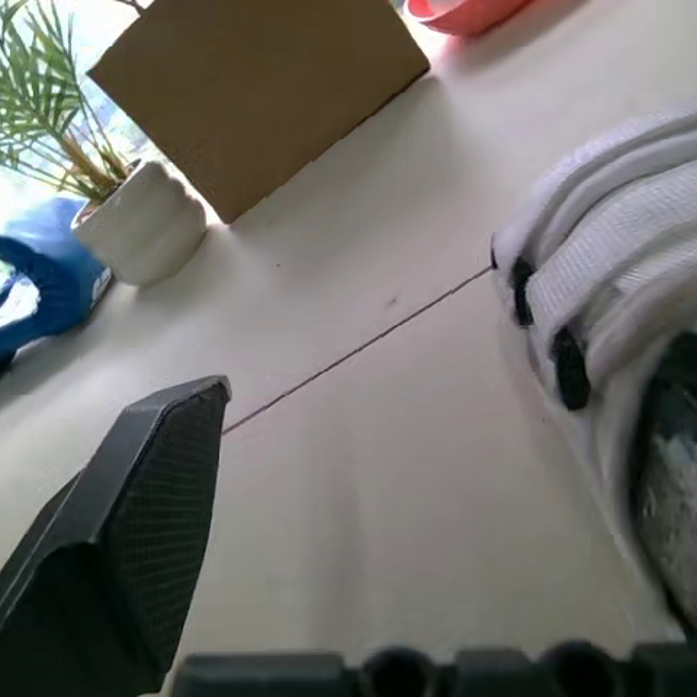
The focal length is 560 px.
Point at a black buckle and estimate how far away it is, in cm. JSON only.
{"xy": [572, 381], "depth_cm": 9.1}
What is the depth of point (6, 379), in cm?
54.5
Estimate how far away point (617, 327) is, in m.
0.081
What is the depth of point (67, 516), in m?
0.062
